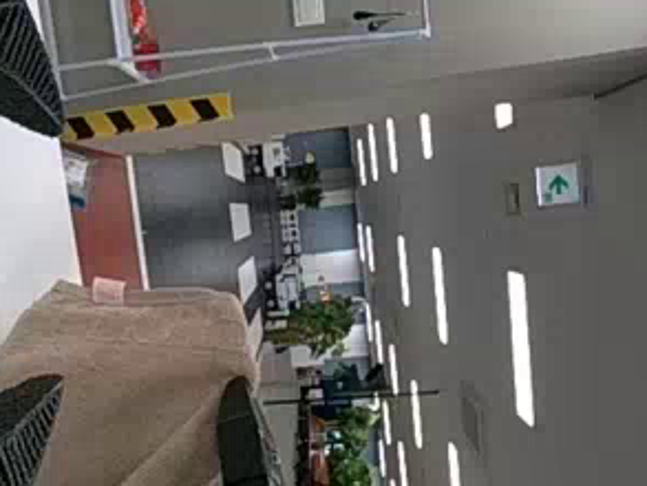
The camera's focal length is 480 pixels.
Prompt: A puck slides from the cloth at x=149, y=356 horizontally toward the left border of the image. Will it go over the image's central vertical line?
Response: no

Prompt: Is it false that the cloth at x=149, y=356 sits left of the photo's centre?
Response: no

